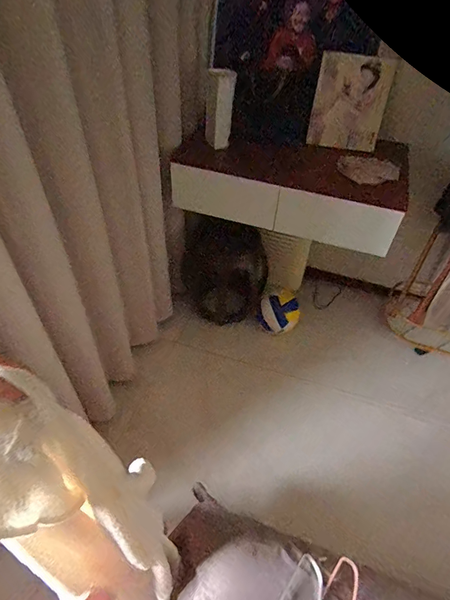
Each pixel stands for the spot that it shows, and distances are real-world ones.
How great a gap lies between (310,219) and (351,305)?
529mm

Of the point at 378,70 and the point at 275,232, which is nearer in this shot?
the point at 378,70

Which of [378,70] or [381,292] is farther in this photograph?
[381,292]

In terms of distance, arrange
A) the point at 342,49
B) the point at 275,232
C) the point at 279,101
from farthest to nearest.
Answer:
the point at 275,232, the point at 279,101, the point at 342,49

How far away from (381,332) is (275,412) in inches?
24.52

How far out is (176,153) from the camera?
1361 millimetres

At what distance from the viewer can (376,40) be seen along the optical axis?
1229 millimetres

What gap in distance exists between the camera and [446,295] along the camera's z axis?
135.0 cm

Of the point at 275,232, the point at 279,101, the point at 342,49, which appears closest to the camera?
the point at 342,49

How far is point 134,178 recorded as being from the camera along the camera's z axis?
3.512 feet

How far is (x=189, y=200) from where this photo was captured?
1.49 metres

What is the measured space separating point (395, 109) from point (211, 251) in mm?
867

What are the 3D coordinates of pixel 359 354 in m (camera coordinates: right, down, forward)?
(0.626, 0.256, 1.750)

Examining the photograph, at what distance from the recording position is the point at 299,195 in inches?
57.15

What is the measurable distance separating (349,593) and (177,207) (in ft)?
4.21

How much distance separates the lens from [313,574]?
656 mm

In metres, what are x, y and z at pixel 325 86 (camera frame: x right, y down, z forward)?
(0.349, -0.742, 1.305)

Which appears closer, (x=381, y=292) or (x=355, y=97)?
(x=355, y=97)

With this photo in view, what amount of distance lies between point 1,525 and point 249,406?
1.52 m

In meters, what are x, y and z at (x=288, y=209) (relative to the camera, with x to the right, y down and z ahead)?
(0.253, -0.361, 1.502)

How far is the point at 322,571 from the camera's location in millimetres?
653

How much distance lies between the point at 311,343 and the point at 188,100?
1160 millimetres

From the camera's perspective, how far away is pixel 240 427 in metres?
1.75
